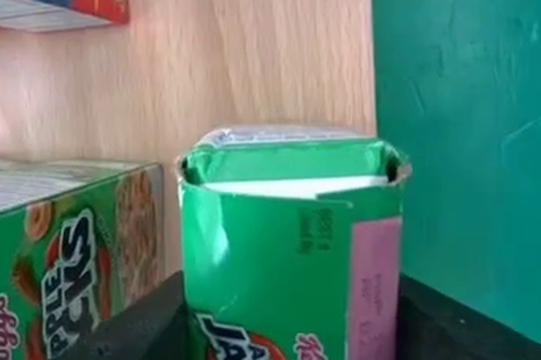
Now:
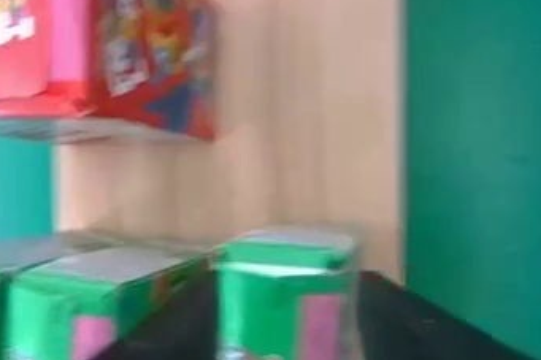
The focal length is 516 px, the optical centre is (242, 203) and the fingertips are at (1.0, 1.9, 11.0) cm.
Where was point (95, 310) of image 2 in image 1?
out of view
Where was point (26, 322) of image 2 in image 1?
out of view
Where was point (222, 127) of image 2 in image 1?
[138, 3]
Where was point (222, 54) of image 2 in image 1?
out of view
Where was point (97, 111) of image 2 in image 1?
out of view
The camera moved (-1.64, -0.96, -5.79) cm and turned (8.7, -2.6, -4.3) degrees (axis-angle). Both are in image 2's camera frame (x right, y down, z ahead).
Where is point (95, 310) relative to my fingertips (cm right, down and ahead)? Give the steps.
In image 1: out of view, so can't triangulate
Estimated depth ≈ 16.0 cm
Right of the camera = (x - centre x) · depth / focal length = (95 - 242) · 16.0 / 516 = -4.6 cm
Down from the camera = (y - centre y) · depth / focal length = (310 - 203) · 16.0 / 516 = 3.3 cm
From the fingertips = (right, down, depth) - fingertips = (-4.6, 3.3, 16.0) - (1.0, 1.9, 11.0) = (-5.6, 1.4, 5.0) cm
Between the fingers? no
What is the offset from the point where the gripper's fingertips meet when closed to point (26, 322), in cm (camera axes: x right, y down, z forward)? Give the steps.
In image 1: out of view, so can't triangulate
Estimated depth ≈ 16.6 cm
Right of the camera = (x - centre x) · depth / focal length = (26 - 242) · 16.6 / 516 = -6.9 cm
Down from the camera = (y - centre y) · depth / focal length = (322 - 203) · 16.6 / 516 = 3.8 cm
From the fingertips = (right, down, depth) - fingertips = (-6.9, 3.8, 16.6) - (1.0, 1.9, 11.0) = (-7.9, 1.9, 5.6) cm
Between the fingers? no
